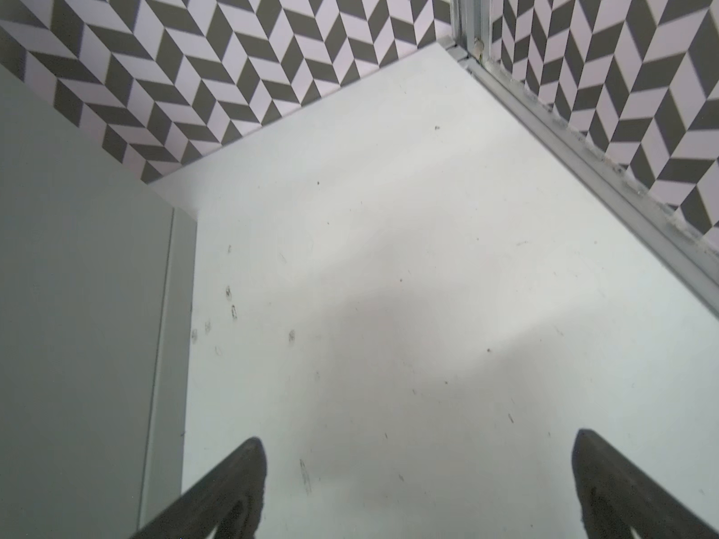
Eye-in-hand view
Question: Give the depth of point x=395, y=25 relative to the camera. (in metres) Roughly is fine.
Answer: approximately 0.35 m

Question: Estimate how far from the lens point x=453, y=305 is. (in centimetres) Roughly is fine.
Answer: approximately 18 cm

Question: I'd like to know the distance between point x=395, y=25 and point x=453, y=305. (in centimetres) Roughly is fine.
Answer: approximately 33 cm

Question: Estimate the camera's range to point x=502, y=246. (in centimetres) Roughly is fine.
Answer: approximately 19 cm

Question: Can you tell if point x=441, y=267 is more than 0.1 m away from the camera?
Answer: yes

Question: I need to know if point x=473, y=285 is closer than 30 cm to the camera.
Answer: yes

